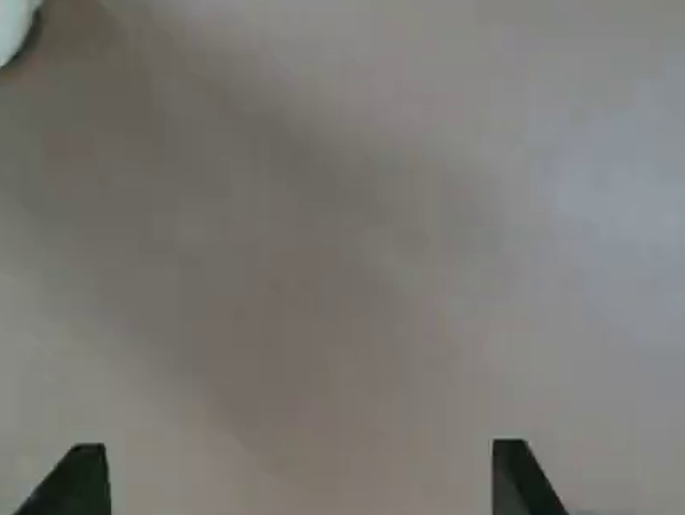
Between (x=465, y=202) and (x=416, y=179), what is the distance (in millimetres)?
44

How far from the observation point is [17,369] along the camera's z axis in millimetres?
655

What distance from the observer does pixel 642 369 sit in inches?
20.39

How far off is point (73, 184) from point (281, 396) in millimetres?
280

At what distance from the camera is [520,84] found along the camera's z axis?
0.510 m

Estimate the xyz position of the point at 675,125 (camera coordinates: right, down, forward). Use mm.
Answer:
(254, -101, 488)

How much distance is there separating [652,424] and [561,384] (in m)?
0.075

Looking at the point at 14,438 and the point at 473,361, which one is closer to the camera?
the point at 473,361

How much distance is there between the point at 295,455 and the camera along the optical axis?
1.960 ft

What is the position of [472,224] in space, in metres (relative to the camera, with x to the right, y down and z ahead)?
(0.106, -0.027, 0.534)

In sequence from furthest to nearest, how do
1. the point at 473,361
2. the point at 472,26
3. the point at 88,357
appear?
the point at 88,357 → the point at 473,361 → the point at 472,26

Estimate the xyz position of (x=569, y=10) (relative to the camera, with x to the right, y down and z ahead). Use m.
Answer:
(0.177, -0.192, 0.494)

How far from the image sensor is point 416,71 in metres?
0.527

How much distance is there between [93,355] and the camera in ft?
2.076

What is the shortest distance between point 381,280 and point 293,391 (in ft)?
0.425

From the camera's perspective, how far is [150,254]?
1.984ft

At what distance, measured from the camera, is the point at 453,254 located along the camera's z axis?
54.0cm

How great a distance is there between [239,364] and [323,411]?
0.286ft

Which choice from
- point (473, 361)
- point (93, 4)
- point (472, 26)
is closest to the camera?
point (472, 26)

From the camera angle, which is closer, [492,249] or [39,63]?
[492,249]

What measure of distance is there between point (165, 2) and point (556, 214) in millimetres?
385

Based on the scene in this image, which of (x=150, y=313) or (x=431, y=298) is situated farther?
(x=150, y=313)

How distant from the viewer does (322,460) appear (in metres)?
0.592
